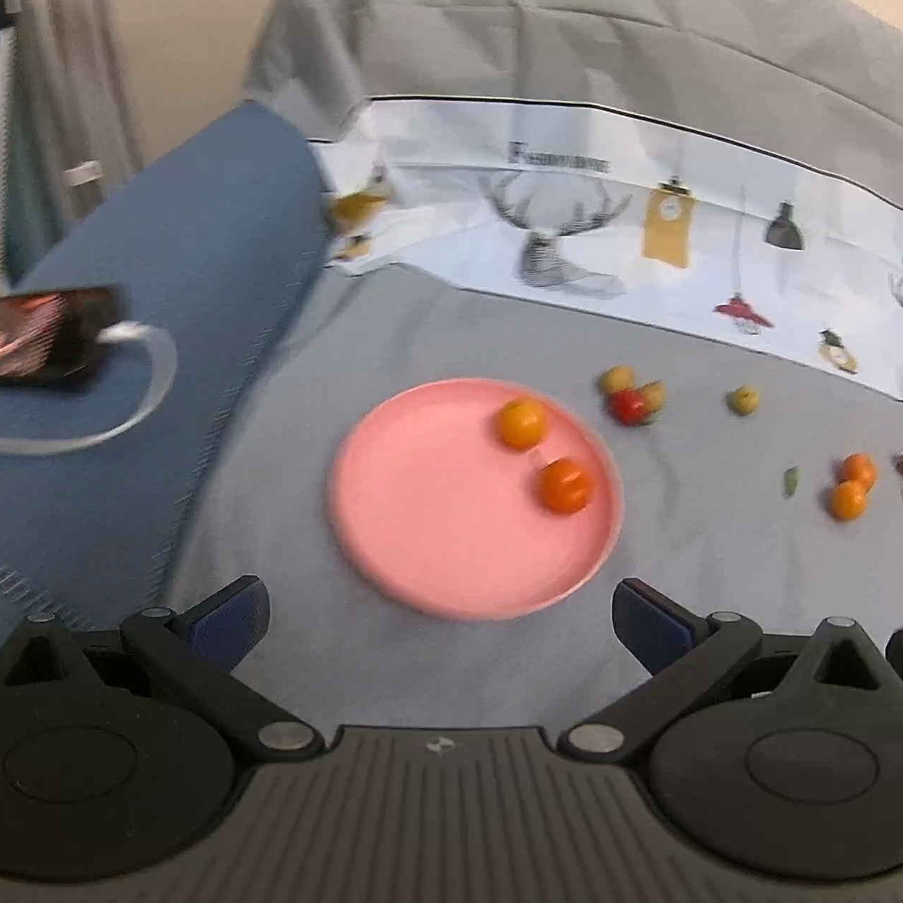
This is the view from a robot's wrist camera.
**Question:** If the column index for the phone were accidentally copied from the lone yellow fruit @ (743, 401), would it be too small or too large, with columns numbered left to right? Return JSON.
**Answer:** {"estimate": "too large"}

**Question:** In a mirrored copy of this image, which would be further left, the red fruit @ (629, 406) or the phone? Return JSON.
**Answer:** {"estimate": "the red fruit"}

**Question:** Assuming they are the same real size, which would fill less of this camera's frame, the phone or the red fruit @ (629, 406)? Return JSON.
**Answer:** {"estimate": "the red fruit"}

